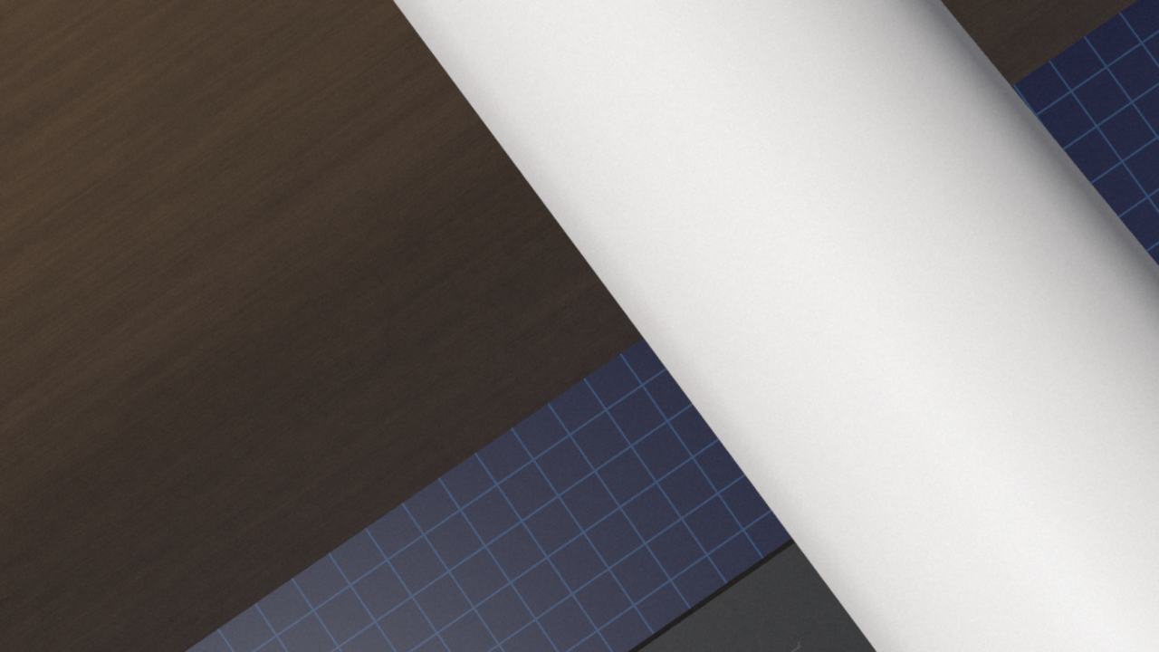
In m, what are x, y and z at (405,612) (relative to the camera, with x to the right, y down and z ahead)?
(-0.105, 0.173, 2.120)

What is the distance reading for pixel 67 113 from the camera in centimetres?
91.3

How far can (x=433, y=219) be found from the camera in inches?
53.74

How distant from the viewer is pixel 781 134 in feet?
1.63

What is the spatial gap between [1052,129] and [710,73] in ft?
5.53

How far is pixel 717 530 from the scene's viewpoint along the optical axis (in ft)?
6.98

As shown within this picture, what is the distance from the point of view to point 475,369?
1.81 m

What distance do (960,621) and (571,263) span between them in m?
1.21

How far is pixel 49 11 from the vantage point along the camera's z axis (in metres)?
0.83

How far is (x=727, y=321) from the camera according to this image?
501 mm

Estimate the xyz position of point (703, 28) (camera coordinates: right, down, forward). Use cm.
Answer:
(1.8, -4.3, 50.5)

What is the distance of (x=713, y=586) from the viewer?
6.961ft

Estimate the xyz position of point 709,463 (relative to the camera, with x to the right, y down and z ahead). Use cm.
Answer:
(7.9, 8.3, 213.3)

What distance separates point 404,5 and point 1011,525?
0.447ft

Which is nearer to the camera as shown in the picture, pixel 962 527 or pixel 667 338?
pixel 962 527

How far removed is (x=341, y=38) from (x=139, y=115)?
0.279 ft

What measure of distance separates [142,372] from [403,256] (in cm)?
15.4

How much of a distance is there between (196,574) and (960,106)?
1.38 m

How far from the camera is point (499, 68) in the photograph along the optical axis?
52.6 centimetres
